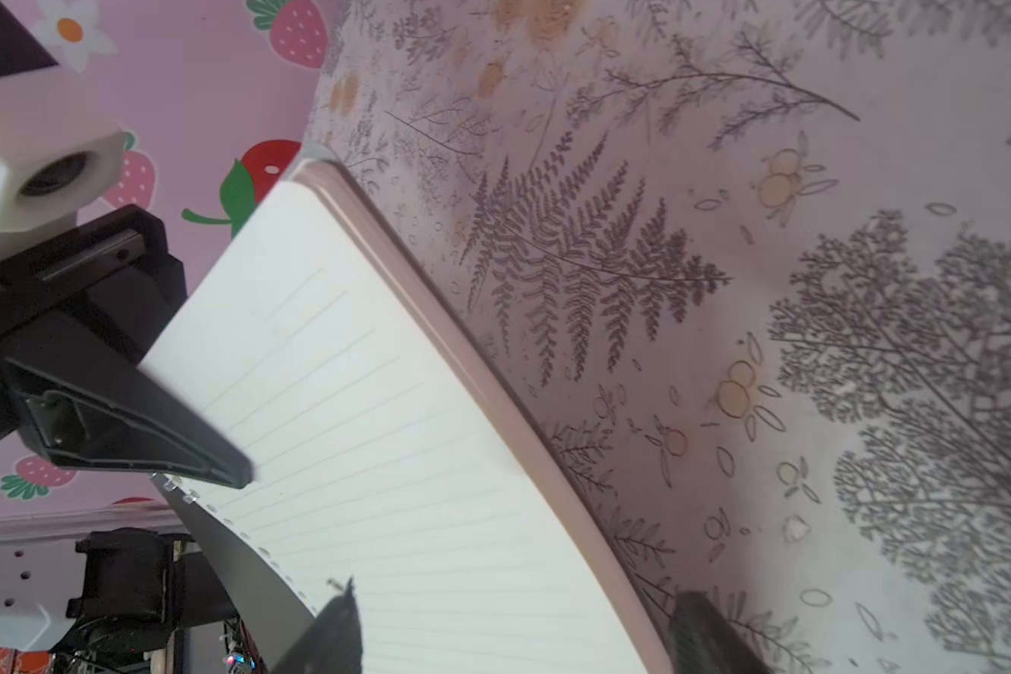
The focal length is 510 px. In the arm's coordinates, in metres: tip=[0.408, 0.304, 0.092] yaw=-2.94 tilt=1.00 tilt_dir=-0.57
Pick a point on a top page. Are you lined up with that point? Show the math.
Top page: at (464, 492)
Spot straight below the gripper: (729, 554)
Offset right in the image ≈ -0.026 m
Offset up in the image ≈ 0.021 m
Image right, in the arm's axes = (cos(yaw), sin(yaw)) = (cos(-2.94), sin(-2.94)) = (-0.980, -0.200)
Image up, in the arm's axes = (-sin(yaw), cos(yaw)) = (0.200, -0.980)
Move = offset right × image right + offset up × image up = -0.026 × (-0.980, -0.200) + 0.021 × (0.200, -0.980) = (0.030, -0.015) m
Goal = tip + move = (0.408, 0.304) + (0.030, -0.015) = (0.438, 0.289) m
Distance to move = √(0.030² + (-0.015)²) = 0.034 m
Lined up (within 0.02 m)? 0.034 ≥ 0.02, so no
